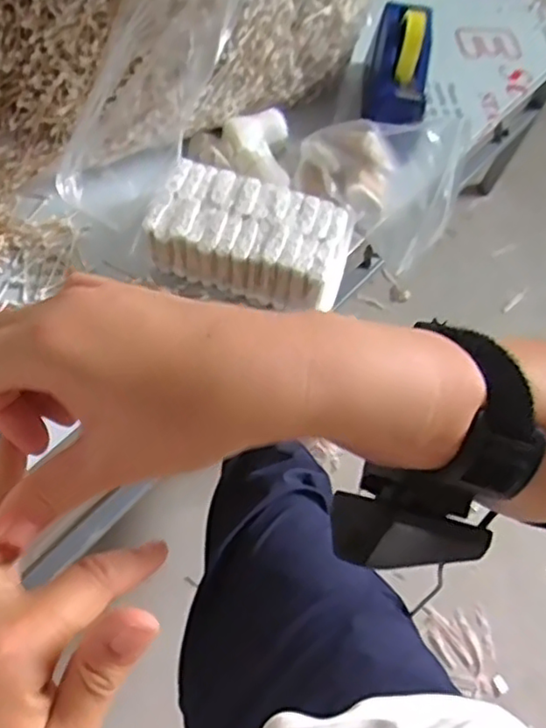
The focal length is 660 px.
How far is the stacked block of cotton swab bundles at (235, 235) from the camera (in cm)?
75.3
